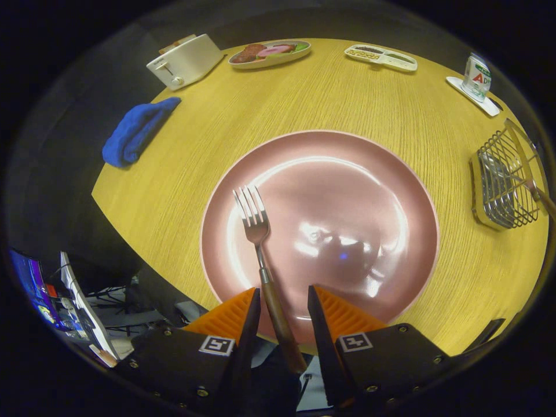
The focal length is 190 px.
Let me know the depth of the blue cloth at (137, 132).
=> The distance from the camera to the blue cloth at (137, 132) is 265 mm.
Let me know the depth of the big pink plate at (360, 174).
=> The distance from the camera to the big pink plate at (360, 174) is 151 mm.
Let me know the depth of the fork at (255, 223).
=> The distance from the camera to the fork at (255, 223) is 161 mm.
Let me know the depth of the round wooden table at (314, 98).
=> The distance from the camera to the round wooden table at (314, 98) is 215 mm.
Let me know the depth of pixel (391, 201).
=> The distance from the camera to pixel (391, 201) is 135 mm.
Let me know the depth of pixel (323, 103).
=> The distance from the camera to pixel (323, 103) is 207 mm.
